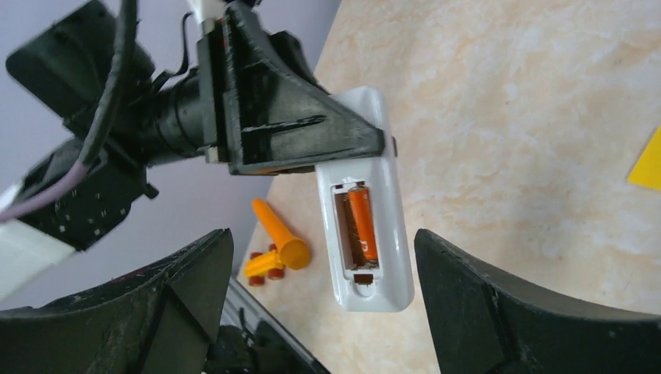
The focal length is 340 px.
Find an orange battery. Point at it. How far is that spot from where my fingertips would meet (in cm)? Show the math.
Where the fingertips would meet: pixel (321, 235), depth ≈ 14.9 cm
Orange battery: pixel (358, 195), depth ≈ 18.9 cm
Forward = object depth − fingertip depth = 18.9 − 14.9 = 4.0 cm
Right of the fingertips ≈ 2.0 cm
Down from the fingertips ≈ -1.7 cm
Distance = √(forward² + right² + down²) = √(4.0² + 2.0² + (-1.7)²) = 4.8 cm
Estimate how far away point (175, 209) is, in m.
0.685
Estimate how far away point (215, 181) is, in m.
0.722
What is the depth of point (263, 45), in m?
0.193
